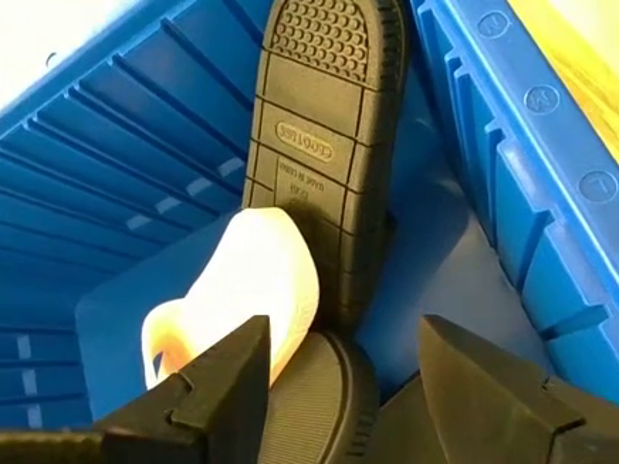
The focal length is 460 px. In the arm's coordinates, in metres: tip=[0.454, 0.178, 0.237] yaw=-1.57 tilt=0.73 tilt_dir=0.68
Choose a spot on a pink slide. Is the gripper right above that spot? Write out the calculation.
Pink slide: pixel (240, 290)
Spot straight below the gripper: (498, 346)
Error right in the picture ≈ -0.125 m
Error up in the picture ≈ 0.034 m
Picture right, in the arm's axes = (cos(yaw), sin(yaw)) = (cos(-1.57), sin(-1.57)) = (0.001, -1.000)
Picture up, in the arm's axes = (-sin(yaw), cos(yaw)) = (1.000, 0.001)
Move = error right · picture right + error up · picture up = -0.125 · (0.001, -1.000) + 0.034 · (1.000, 0.001) = (0.034, 0.125) m
New position = tip + move = (0.454, 0.178) + (0.034, 0.125) = (0.488, 0.303) m
Length of the move = √(0.034² + 0.125²) = 0.130 m
Lined up (within 0.02 m)? 0.130 ≥ 0.02, so no
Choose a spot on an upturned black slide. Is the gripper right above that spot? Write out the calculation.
Upturned black slide: pixel (317, 158)
Spot straight below the gripper: (498, 346)
Error right in the picture ≈ -0.059 m
Error up in the picture ≈ 0.093 m
Picture right, in the arm's axes = (cos(yaw), sin(yaw)) = (cos(-1.57), sin(-1.57)) = (0.001, -1.000)
Picture up, in the arm's axes = (-sin(yaw), cos(yaw)) = (1.000, 0.001)
Move = error right · picture right + error up · picture up = -0.059 · (0.001, -1.000) + 0.093 · (1.000, 0.001) = (0.093, 0.059) m
New position = tip + move = (0.454, 0.178) + (0.093, 0.059) = (0.547, 0.237) m
Length of the move = √(0.093² + 0.059²) = 0.110 m
Lined up (within 0.02 m)? 0.110 ≥ 0.02, so no
